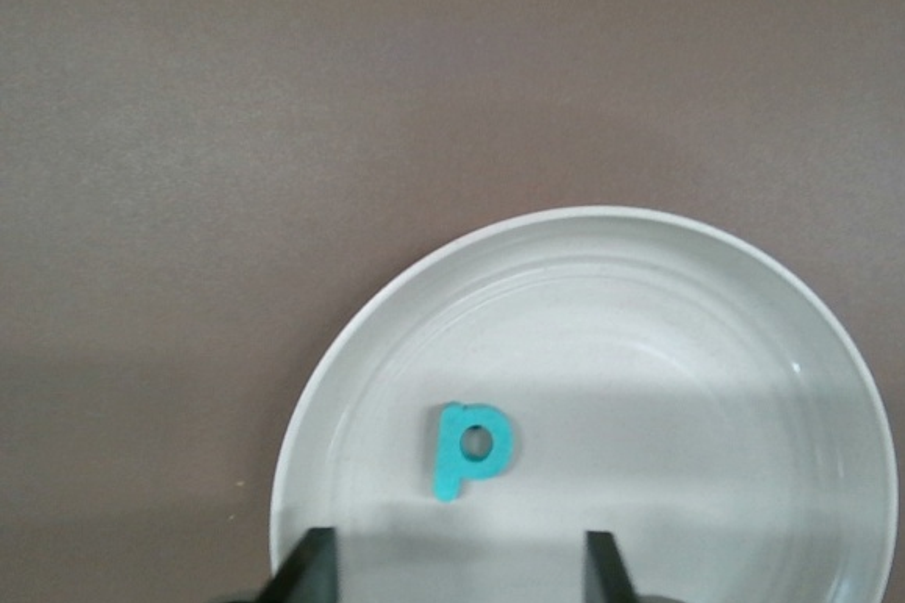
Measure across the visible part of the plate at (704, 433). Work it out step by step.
Actual span ≈ 19.1 cm
Opposite edges: (271, 502), (885, 412)
Span in the image = √((885 - 271)² + (502 - 412)²) = 621 px
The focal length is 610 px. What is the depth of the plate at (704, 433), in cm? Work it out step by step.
Depth = focal length · actual span / span in the image = 610 · 19.1 / 621 = 18.8 cm
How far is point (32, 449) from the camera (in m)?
0.192
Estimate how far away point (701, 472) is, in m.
0.208
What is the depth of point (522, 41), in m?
0.196
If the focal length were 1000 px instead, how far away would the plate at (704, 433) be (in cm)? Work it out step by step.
Depth = focal length · actual span / span in the image = 1000 · 19.1 / 621 = 30.8 cm
